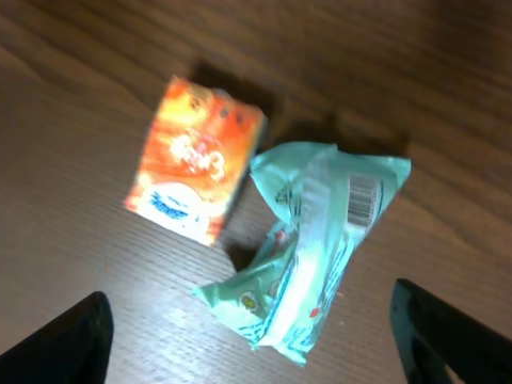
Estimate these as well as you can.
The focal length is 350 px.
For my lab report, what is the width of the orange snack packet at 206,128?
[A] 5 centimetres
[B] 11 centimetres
[A]
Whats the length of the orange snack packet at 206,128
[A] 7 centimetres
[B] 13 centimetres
[A]
